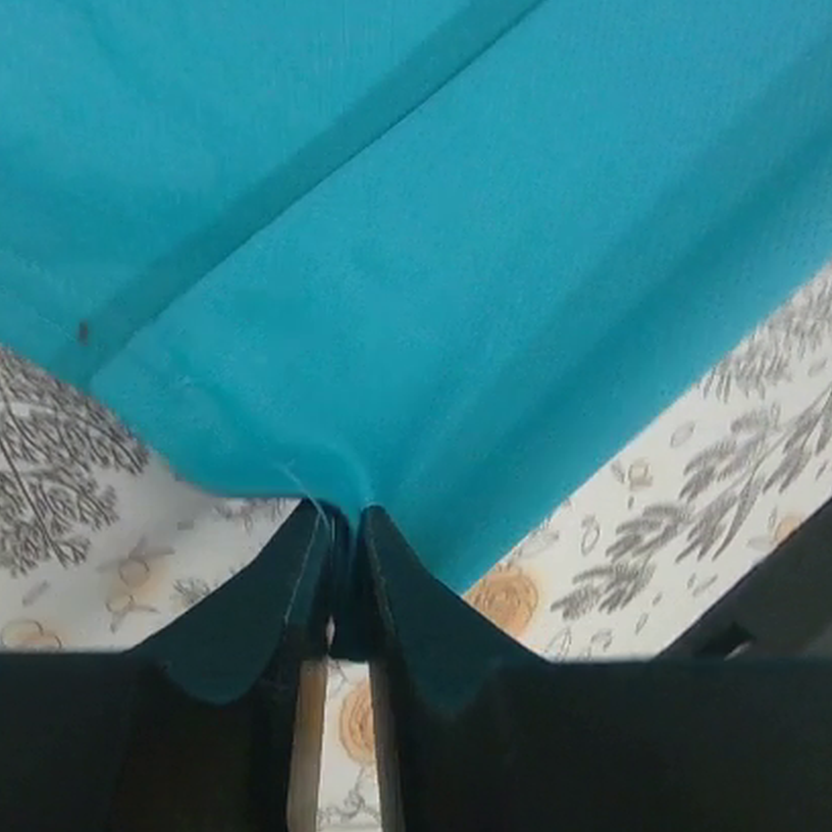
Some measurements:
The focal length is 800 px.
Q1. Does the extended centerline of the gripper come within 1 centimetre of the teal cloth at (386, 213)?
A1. no

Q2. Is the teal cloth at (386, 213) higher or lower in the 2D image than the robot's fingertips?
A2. higher

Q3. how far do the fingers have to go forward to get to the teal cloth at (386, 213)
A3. about 2.6 inches

